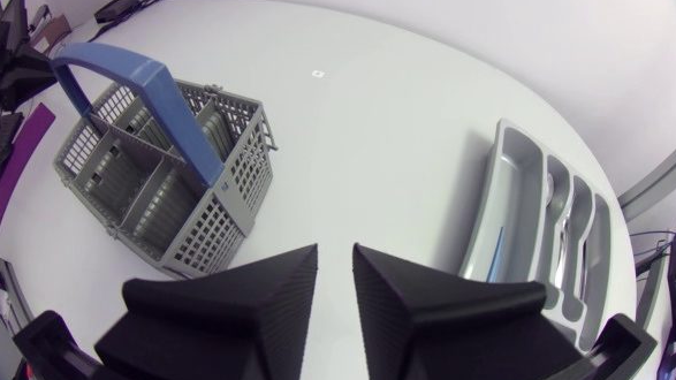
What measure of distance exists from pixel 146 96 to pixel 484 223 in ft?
0.960

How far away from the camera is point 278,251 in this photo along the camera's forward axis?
0.263 metres

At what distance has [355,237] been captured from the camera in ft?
0.911

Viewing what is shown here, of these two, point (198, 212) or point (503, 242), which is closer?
point (198, 212)

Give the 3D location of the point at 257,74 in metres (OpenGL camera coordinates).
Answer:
(-0.134, 0.190, -0.388)

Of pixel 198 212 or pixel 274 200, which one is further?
pixel 274 200

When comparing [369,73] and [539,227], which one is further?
[369,73]

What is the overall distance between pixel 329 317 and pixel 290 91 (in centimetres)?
31.3

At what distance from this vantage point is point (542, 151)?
0.958 ft

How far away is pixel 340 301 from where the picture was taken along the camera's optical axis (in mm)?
245

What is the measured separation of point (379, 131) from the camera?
349 millimetres

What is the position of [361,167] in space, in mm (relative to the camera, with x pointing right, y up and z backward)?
(28, 27, -320)

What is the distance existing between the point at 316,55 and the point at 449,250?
0.380m

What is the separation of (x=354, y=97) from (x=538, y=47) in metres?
0.470

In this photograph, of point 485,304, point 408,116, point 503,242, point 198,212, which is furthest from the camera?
point 408,116

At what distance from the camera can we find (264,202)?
287mm

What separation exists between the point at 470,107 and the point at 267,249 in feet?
1.278

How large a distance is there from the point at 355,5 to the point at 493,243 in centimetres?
58.0

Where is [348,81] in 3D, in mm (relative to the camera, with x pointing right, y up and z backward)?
(17, 174, -394)

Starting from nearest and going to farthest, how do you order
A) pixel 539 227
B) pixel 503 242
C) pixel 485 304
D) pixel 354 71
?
pixel 485 304, pixel 539 227, pixel 503 242, pixel 354 71

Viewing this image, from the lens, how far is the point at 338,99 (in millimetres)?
372

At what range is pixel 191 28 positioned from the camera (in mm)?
469

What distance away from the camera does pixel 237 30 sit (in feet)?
1.506
